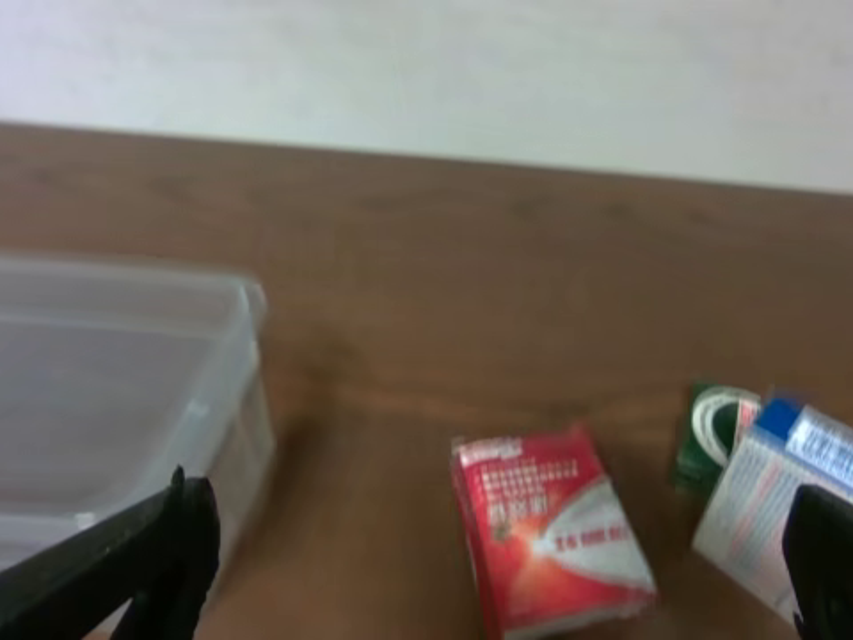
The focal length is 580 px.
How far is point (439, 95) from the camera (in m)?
0.554
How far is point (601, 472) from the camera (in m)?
0.277
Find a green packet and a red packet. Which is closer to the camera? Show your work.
Green packet: pixel (724, 406), depth ≈ 32.1 cm
Red packet: pixel (562, 571), depth ≈ 23.6 cm
Comparison: 23.6 < 32.1
Answer: red packet
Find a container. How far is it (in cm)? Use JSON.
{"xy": [100, 392], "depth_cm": 33.1}
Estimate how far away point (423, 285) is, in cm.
42.7
